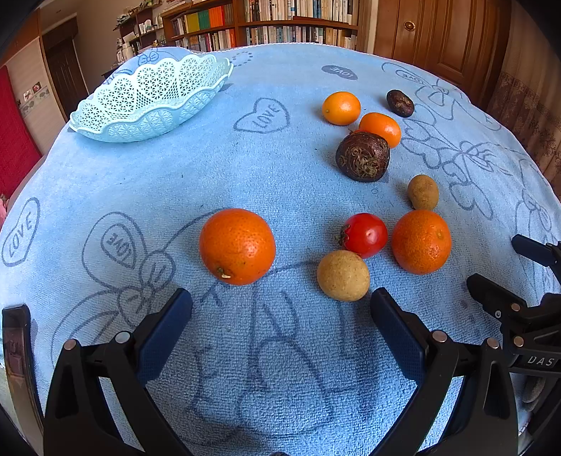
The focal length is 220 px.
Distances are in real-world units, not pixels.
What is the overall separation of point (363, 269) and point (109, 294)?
0.153m

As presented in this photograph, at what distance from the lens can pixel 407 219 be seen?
0.367 ft

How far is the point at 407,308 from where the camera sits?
0.341 feet

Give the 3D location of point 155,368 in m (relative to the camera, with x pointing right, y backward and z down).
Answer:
(-0.047, -0.060, 0.053)

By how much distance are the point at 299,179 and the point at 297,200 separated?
0.021 meters

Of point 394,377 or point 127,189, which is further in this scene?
point 127,189

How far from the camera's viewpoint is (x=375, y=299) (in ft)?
0.325

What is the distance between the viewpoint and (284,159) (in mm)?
175

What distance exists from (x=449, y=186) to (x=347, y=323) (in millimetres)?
167

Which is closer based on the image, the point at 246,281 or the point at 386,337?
the point at 386,337

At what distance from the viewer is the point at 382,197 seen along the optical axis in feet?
0.498

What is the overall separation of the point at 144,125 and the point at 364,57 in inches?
19.38

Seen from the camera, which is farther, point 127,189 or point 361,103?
point 361,103

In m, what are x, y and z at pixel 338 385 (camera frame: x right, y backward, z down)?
(0.028, -0.082, 0.075)

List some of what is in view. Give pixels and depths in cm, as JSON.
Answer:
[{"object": "blue towel cloth", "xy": [282, 180], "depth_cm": 16.1}]

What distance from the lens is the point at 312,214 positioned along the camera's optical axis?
0.470 ft

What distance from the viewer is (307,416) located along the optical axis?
7.3 centimetres

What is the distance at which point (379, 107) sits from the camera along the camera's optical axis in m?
0.239
